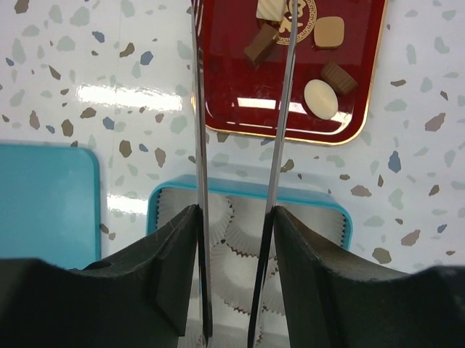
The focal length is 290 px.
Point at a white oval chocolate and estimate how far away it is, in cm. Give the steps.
Position in the image: (320, 97)
Endpoints: (309, 82), (332, 116)
Span in pixels = √((332 − 309)² + (116 − 82)²) = 41 px
Physical span ≈ 3.9 cm
Distance = focal length × physical span / span in pixels = 290 × 3.9 / 41 = 27.6 cm
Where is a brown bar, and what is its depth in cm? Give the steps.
Position in the image: (257, 51)
Endpoints: (249, 60), (274, 28)
Span in pixels = √((274 − 249)² + (60 − 28)²) = 41 px
Physical span ≈ 3.7 cm
Distance = focal length × physical span / span in pixels = 290 × 3.7 / 41 = 26.2 cm
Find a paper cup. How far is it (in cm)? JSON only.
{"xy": [244, 230], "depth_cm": 30.5}
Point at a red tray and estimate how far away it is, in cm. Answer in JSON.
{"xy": [243, 93], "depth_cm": 29.1}
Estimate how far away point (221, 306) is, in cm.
31.0
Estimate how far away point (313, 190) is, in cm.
30.0
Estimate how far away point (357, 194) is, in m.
0.295
